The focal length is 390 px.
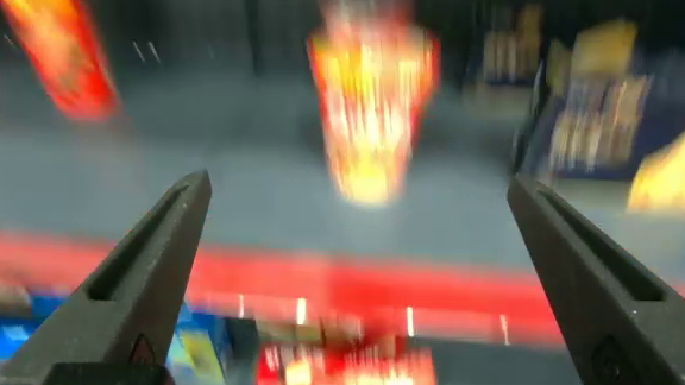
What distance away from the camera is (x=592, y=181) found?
31.8 cm

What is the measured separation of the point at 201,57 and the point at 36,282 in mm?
325

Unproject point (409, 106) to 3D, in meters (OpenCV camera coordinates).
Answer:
(0.049, -0.063, 0.288)

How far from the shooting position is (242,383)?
1.808ft

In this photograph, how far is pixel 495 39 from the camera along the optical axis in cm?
45.3

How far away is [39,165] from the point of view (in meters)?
0.340

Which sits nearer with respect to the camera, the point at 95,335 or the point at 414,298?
the point at 95,335

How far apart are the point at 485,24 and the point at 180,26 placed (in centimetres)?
36.9

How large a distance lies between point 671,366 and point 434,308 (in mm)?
210

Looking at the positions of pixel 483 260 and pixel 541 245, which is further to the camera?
pixel 483 260

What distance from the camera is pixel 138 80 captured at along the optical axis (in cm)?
45.4

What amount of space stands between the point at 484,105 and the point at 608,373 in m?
0.394

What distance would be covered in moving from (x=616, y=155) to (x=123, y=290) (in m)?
0.343

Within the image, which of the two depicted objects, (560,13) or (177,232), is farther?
(560,13)

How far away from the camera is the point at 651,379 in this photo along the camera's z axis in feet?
0.226

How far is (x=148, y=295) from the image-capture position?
0.261 ft

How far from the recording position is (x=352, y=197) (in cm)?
33.0

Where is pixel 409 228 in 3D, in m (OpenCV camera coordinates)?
(0.053, 0.029, 0.309)

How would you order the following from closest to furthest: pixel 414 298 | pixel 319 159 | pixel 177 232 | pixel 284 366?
pixel 177 232 → pixel 414 298 → pixel 319 159 → pixel 284 366

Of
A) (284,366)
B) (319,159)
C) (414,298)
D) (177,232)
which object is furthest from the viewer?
(284,366)

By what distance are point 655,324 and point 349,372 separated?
1.566 feet

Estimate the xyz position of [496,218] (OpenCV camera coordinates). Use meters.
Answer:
(0.125, 0.021, 0.318)

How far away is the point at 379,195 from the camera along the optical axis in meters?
0.329
